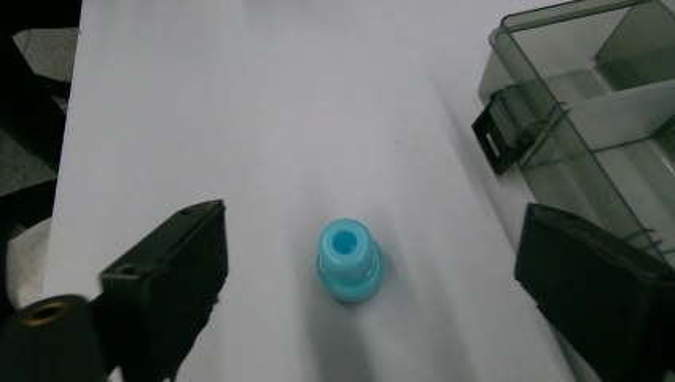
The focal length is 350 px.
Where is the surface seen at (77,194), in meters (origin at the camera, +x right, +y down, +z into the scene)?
(-0.131, 0.002, 0.173)

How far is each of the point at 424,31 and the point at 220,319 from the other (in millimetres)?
187

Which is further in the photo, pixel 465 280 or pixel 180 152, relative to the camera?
pixel 180 152

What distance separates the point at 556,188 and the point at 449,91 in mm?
76

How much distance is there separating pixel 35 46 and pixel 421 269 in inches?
67.38

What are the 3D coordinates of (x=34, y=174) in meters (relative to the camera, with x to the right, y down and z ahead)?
(-0.898, -0.049, 1.019)

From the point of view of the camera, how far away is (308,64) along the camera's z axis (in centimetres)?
19.9

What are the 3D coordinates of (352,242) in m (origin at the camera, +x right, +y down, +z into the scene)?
(0.005, 0.017, 0.114)

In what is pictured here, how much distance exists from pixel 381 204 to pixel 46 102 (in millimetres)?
398

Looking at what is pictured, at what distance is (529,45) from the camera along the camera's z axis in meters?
0.153

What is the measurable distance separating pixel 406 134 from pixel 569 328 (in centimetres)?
11.4

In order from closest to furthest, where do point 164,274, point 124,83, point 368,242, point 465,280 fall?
point 164,274, point 368,242, point 465,280, point 124,83

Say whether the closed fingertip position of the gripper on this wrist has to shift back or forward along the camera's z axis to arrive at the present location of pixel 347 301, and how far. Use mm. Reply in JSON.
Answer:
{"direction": "forward", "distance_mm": 21}

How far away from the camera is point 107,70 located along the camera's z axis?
0.697 feet

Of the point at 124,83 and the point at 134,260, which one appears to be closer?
the point at 134,260

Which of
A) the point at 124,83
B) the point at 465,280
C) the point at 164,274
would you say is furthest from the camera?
the point at 124,83

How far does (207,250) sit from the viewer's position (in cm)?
8.0

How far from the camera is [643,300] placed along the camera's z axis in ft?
0.188

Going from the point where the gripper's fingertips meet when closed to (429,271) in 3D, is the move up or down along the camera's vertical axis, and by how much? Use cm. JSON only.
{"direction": "down", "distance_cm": 2.6}

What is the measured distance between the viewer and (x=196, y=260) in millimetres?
74

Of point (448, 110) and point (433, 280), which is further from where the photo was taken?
point (448, 110)

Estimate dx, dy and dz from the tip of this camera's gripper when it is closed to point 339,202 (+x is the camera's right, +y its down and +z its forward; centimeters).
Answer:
(-0.7, -0.1, 4.5)

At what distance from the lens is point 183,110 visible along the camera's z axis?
0.631 ft

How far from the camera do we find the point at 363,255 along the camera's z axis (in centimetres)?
10.8

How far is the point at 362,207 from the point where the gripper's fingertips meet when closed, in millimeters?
44

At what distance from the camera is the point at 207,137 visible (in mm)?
182
